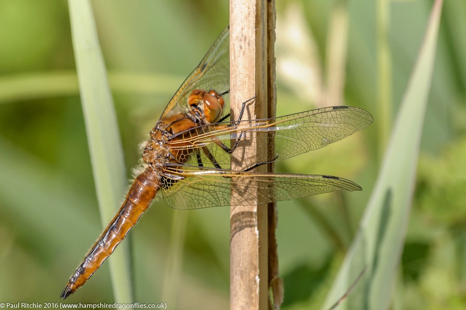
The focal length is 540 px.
Prompt: I want to know how far the immature male dragonfly at (209, 156) is from the camera. Use a full sentence.
Response: Relative to the camera, the immature male dragonfly at (209, 156) sits at a depth of 3.8 in.

Prompt: Judging from the image, how far is the spot at (270, 200) from the immature male dragonfly at (209, 156)? Reply in plain English.
Response: Straight-line distance, the spot at (270, 200) to the immature male dragonfly at (209, 156): 0.8 in.

Prompt: What's the camera depth reading for the spot at (240, 107)? Use a full sentence.
Response: The spot at (240, 107) appears at a camera distance of 3.1 in.

Prompt: Is the camera more than 1 in away from the spot at (270, 200)? (Y/N)
Response: Y

Prompt: what is distance of the spot at (277, 186) to the camera
Use a full sentence.
Response: The camera sees the spot at (277, 186) at a depth of 3.3 in.

